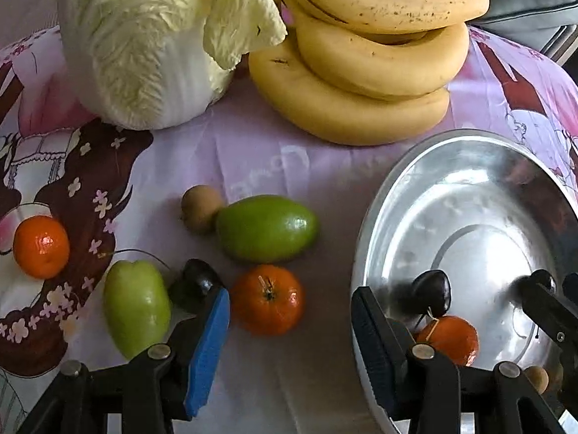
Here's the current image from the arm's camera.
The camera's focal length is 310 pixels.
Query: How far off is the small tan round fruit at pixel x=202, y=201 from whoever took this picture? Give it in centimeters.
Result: 16.3 cm
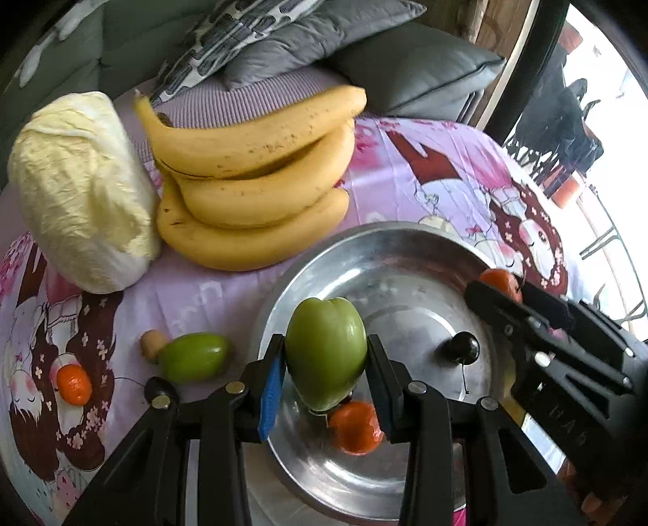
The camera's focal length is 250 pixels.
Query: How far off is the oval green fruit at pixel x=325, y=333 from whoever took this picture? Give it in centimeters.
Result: 10.0 cm
